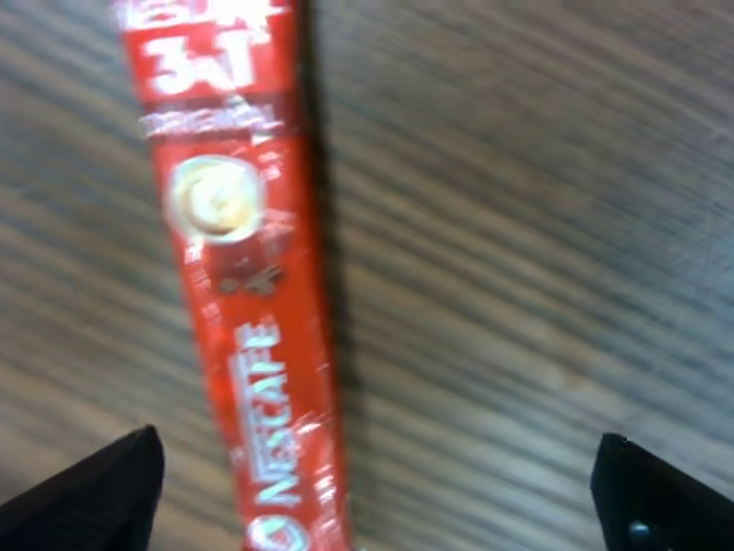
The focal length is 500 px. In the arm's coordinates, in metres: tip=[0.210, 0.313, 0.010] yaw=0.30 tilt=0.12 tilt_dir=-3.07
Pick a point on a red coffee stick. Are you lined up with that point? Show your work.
Red coffee stick: at (237, 260)
Spot straight below the gripper: (388, 390)
Error right in the picture ≈ -0.028 m
Error up in the picture ≈ 0.034 m
Picture right, in the arm's axes = (cos(yaw), sin(yaw)) = (cos(0.30), sin(0.30)) = (0.955, 0.296)
Picture up, in the arm's axes = (-sin(yaw), cos(yaw)) = (-0.296, 0.955)
Move = error right × picture right + error up × picture up = -0.028 × (0.955, 0.296) + 0.034 × (-0.296, 0.955) = (-0.037, 0.024) m
New position = tip + move = (0.210, 0.313) + (-0.037, 0.024) = (0.173, 0.337) m
Length of the move = √((-0.037)² + 0.024²) = 0.044 m
Lined up (within 0.02 m)? 0.044 ≥ 0.02, so no
